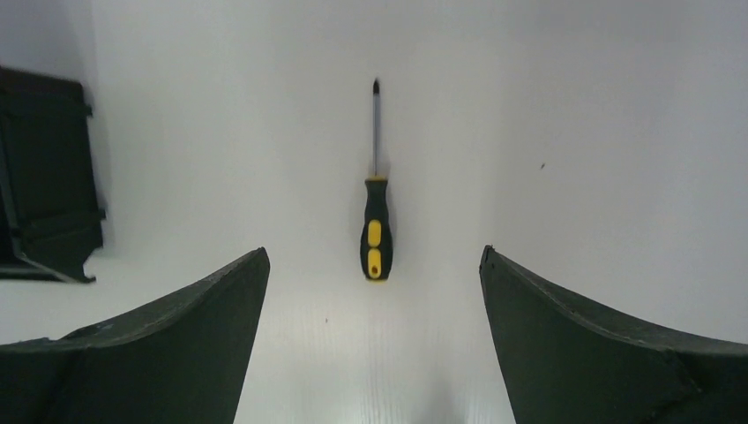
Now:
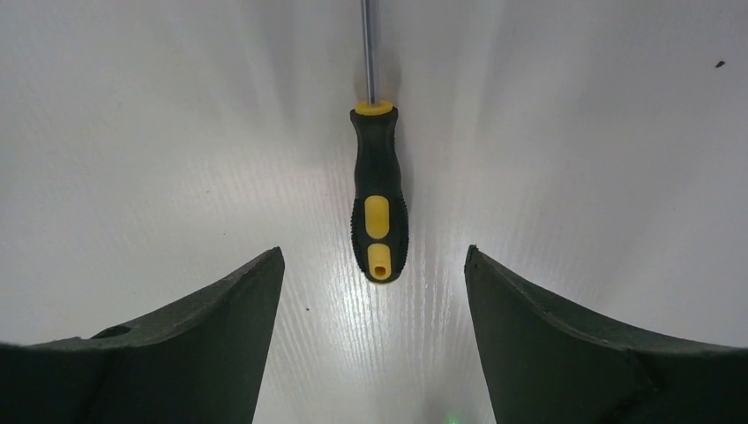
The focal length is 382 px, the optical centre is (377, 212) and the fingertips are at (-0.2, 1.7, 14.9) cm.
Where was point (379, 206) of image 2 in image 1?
[375, 225]
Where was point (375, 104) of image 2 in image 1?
[377, 175]
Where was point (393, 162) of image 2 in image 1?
[385, 207]
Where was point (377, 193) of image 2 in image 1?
[374, 218]
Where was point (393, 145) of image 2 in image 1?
[385, 198]
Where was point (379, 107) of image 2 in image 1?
[379, 176]
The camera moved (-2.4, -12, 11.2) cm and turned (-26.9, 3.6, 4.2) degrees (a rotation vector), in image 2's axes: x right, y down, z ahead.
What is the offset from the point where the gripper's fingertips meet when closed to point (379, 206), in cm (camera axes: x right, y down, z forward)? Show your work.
In image 1: (375, 225)
Lens distortion: small
With the camera's turn undone = (375, 225) rotated by (26.9, -3.6, -4.2) degrees = (343, 35)
Disparity in y = 35 − 206 = -171 px
Pixels from centre = 35 − 212 = -177 px
Depth = (focal length × move down − pixels from centre × move ahead) ÷ disparity = (382 × (-12) − (-177) × 11.2) ÷ (-171) = (-4584 − (-1982.4)) ÷ (-171) = -2601.6 ÷ (-171) = 15.2 cm
Right of the camera = (x − centre x) × depth ÷ focal length = (379 − 377) × 15.2 ÷ 382 = 0.1 cm
Down from the camera = (y − centre y) × depth ÷ focal length = (206 − 212) × 15.2 ÷ 382 = -0.2 cm
Offset = (right, down, depth) − fingertips = (0.1, -0.2, 15.2) − (-0.2, 1.7, 14.9) = (0.3, -1.9, 0.3) cm
Would the fingertips close on that exact spot? no
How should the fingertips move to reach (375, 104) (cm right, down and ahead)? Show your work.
In image 1: (377, 175)
Lens distortion: small
With the camera's turn undone = (377, 175) rotated by (26.9, -3.6, -4.2) degrees = (340, -30)
Disparity in y = -30 − 104 = -134 px
Pixels from centre = -30 − 212 = -242 px
Depth = (focal length × move down − pixels from centre × move ahead) ÷ disparity = (382 × (-12) − (-242) × 11.2) ÷ (-134) = (-4584 − (-2710.4)) ÷ (-134) = -1873.6 ÷ (-134) = 14.0 cm
Right of the camera = (x − centre x) × depth ÷ focal length = (375 − 377) × 14.0 ÷ 382 = -0.1 cm
Down from the camera = (y − centre y) × depth ÷ focal length = (104 − 212) × 14.0 ÷ 382 = -4.0 cm
Offset = (right, down, depth) − fingertips = (-0.1, -4.0, 14.0) − (-0.2, 1.7, 14.9) = (0.1, -5.7, -0.9) cm
Would the fingertips close on that exact spot? no
